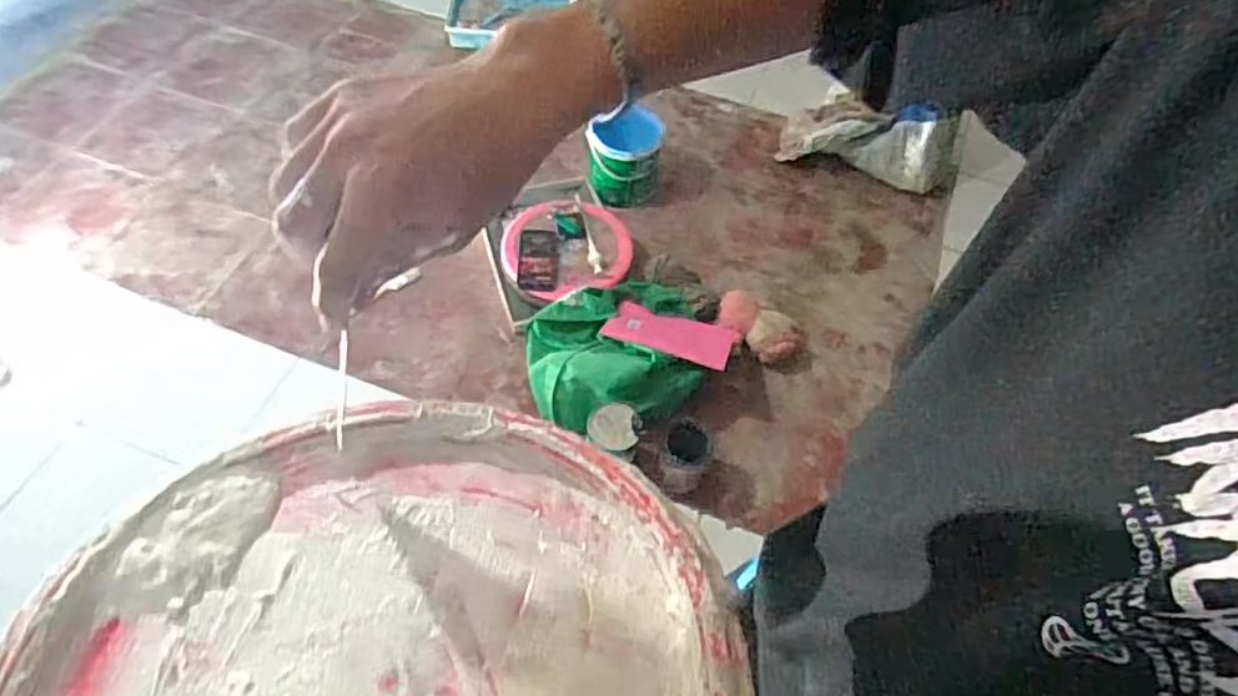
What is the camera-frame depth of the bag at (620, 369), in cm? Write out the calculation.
Edge pixels: (526, 370), (707, 370)
True size across the view ≈ 38.4 cm
Size in the image = 707 - 526 = 181 px
Focal length ≈ 770 px
Depth = focal length × true size / size in the image = 770 × 38.4 / 181 = 163.4 cm
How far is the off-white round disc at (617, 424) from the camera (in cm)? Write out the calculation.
Edge pixels: (586, 426), (641, 426)
True size across the view ≈ 10.7 cm
Size in the image = 641 - 586 = 55 px
Depth = focal length × true size / size in the image = 770 × 10.7 / 55 = 149.8 cm
